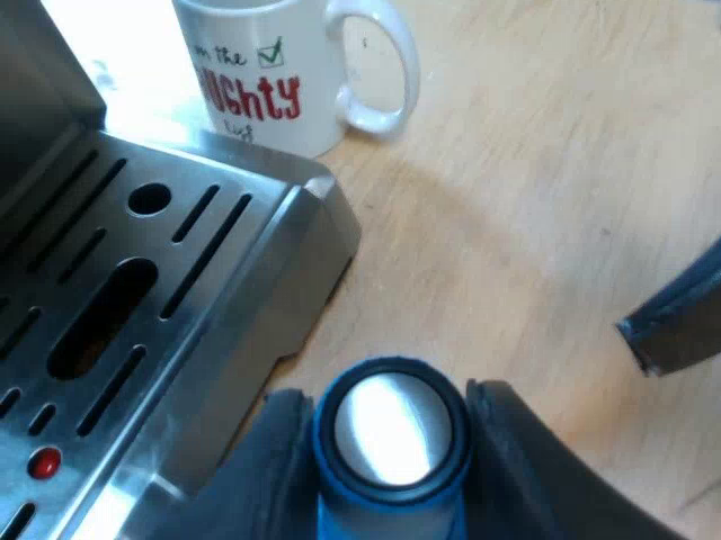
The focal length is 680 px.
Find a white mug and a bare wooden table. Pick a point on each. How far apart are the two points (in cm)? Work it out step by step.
White mug: at (277, 69), depth ≈ 32.6 cm
Bare wooden table: at (541, 203), depth ≈ 34.9 cm
Offset across the image ≈ 14.4 cm
Depth offset = 34.9 − 32.6 = 2.3 cm
Distance = √(offset across the image² + depth offset²) = √(14.4² + 2.3²) = 14.6 cm
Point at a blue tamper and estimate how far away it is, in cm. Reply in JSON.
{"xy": [383, 433], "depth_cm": 10.4}
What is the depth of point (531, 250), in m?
0.331
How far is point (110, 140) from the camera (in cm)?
31.5
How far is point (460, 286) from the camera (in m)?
0.322
